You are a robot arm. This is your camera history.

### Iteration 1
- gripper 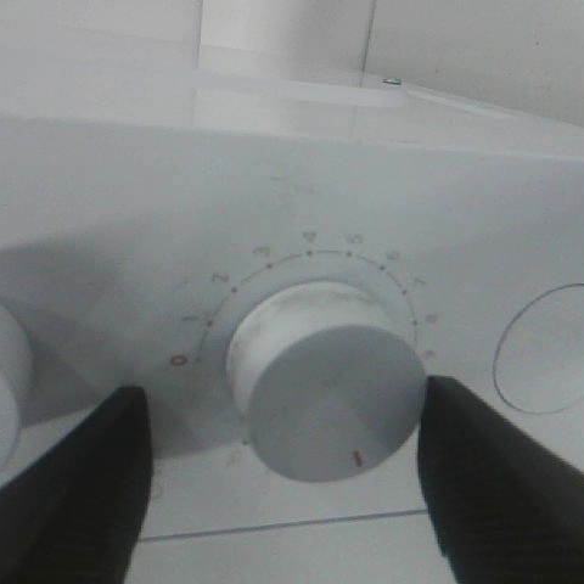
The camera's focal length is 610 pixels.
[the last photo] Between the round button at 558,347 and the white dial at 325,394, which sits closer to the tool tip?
The white dial.

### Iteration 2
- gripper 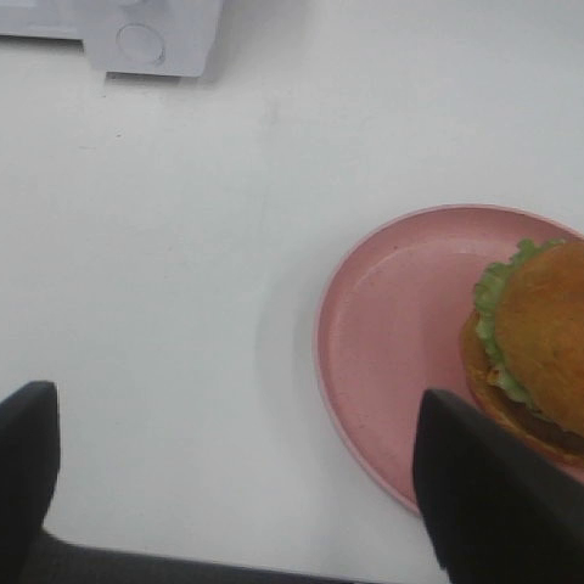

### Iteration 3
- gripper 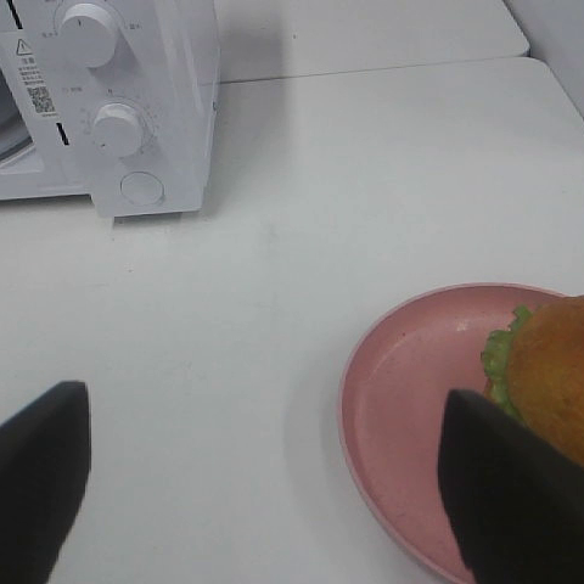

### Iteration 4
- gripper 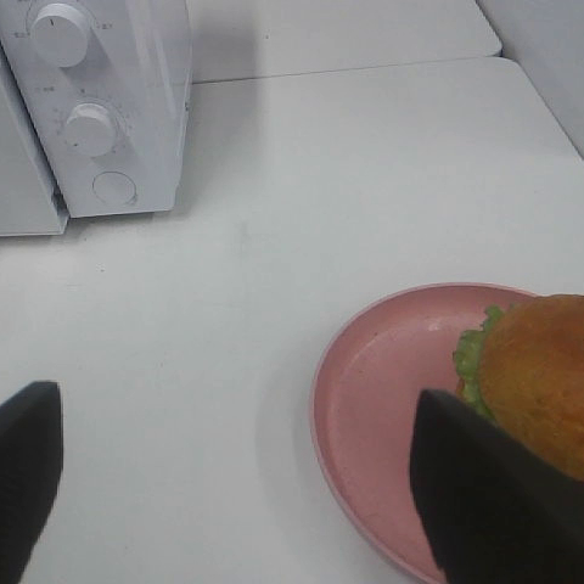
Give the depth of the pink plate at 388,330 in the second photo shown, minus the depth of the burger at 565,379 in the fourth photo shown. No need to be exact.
8 centimeters.
